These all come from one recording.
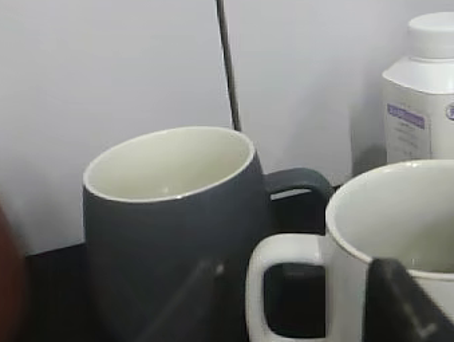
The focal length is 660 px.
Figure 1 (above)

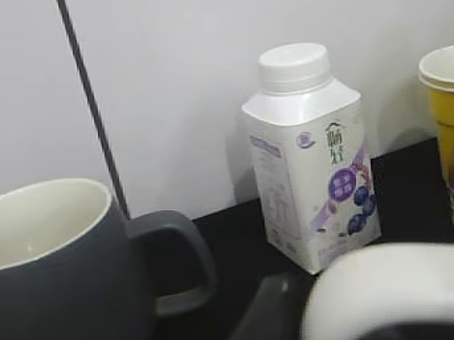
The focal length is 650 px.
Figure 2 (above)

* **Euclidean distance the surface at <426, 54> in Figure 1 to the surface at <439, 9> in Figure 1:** 3.7in.
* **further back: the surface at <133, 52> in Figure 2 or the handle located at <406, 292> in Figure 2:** The surface at <133, 52> in Figure 2.
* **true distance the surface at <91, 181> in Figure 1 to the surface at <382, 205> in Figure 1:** 5.0in.
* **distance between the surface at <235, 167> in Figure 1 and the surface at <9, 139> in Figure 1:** 5.7in.
